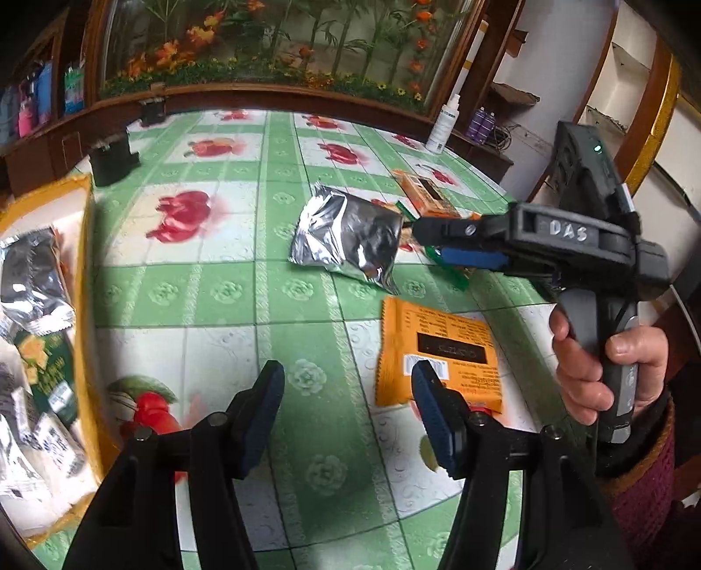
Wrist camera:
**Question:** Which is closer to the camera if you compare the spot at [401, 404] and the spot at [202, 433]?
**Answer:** The spot at [202, 433]

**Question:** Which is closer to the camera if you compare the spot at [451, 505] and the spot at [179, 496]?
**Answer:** The spot at [179, 496]

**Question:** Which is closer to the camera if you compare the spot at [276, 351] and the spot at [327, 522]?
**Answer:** The spot at [327, 522]

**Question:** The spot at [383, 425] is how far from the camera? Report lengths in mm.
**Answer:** 148 mm

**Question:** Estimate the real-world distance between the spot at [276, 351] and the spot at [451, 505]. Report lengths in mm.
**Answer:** 150 mm

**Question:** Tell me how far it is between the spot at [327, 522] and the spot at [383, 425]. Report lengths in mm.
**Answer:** 68 mm

